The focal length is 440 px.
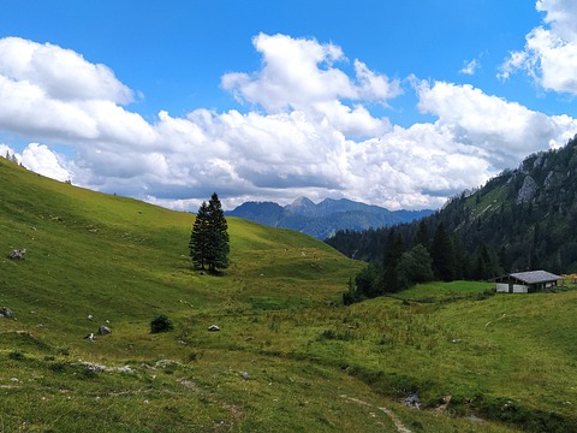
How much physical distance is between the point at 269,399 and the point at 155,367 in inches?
331

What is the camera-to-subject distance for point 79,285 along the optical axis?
60804 millimetres

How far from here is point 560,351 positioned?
39.0 meters

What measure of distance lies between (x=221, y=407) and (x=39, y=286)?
42942 mm

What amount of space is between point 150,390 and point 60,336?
22.7 m

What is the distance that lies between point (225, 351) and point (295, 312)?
2840cm

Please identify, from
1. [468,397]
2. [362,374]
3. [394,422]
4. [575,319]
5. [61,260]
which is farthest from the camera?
[61,260]

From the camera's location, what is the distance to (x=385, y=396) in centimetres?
3292

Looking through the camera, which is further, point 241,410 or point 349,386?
point 349,386

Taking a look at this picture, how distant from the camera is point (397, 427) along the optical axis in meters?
24.2

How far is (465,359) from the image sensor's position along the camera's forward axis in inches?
1533

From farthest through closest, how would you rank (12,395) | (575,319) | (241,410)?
1. (575,319)
2. (241,410)
3. (12,395)

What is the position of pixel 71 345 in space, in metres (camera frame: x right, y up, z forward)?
(-16.27, -9.77, 34.85)

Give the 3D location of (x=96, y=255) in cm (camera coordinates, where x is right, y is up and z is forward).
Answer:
(-3443, -709, 8309)

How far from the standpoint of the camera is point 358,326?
55395 millimetres

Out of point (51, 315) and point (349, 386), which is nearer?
point (349, 386)

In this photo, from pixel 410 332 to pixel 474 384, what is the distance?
18103mm

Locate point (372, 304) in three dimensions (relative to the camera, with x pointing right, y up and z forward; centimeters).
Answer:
(1515, -1591, 7829)

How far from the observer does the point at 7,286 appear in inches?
2000

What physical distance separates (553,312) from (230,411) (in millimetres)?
46553

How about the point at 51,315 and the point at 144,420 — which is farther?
the point at 51,315

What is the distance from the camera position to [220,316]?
62345 mm

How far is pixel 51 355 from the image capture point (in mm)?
25824
